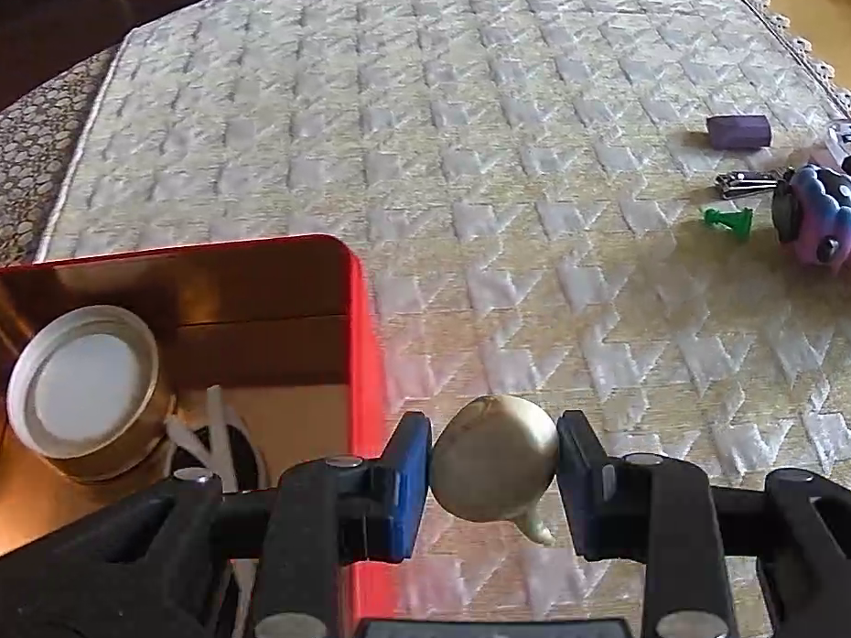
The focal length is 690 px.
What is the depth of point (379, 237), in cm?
34.1
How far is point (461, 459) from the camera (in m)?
0.13
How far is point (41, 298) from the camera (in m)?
0.26
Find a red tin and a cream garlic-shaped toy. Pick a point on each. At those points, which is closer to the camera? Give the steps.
Red tin: pixel (359, 333), depth ~ 22.9 cm
Cream garlic-shaped toy: pixel (496, 470), depth ~ 12.8 cm
Depths: 12.8 < 22.9
Answer: cream garlic-shaped toy
